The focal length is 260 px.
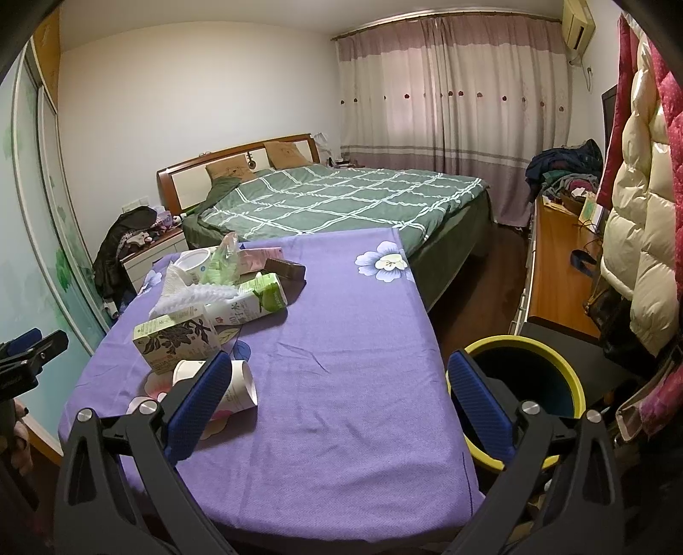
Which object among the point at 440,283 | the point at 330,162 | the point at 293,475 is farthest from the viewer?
the point at 330,162

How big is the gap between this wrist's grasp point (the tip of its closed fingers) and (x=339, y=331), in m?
0.23

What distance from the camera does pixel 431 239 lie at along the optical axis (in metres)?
1.06

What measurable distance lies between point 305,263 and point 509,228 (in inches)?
107.77

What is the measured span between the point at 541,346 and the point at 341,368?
1.046 ft

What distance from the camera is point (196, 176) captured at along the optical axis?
2.03 m

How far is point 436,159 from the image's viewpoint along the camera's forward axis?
2672 mm

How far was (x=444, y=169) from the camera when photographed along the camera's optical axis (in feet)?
8.72

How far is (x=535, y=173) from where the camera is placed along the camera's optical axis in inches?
61.05

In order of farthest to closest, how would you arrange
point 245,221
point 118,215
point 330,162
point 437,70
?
point 330,162 → point 437,70 → point 118,215 → point 245,221

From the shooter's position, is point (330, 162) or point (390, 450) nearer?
point (390, 450)

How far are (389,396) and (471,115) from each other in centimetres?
297.9

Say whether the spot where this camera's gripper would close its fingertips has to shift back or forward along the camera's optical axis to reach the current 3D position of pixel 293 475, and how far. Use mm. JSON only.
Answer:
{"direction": "forward", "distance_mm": 58}

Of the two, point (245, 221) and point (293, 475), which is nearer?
point (293, 475)

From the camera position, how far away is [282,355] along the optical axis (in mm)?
323

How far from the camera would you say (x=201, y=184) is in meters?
2.08

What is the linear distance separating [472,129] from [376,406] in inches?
116.81

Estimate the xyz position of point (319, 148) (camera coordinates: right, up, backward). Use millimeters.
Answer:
(-264, 1668, -3074)

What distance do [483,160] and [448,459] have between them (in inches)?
114.45

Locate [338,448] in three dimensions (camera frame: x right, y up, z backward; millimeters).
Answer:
(-1, -160, -210)

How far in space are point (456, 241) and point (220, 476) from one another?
1.38 metres

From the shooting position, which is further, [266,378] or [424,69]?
[424,69]

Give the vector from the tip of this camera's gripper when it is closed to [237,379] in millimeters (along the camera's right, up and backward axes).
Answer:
(-102, -62, -102)

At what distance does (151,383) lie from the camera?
282mm

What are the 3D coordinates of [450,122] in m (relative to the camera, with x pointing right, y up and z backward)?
(1.224, 1.726, -2.345)

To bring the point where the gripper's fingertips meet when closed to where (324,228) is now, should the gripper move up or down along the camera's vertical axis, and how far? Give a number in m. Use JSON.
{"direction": "up", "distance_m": 0.261}

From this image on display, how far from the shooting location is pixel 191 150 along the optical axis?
6.497 feet
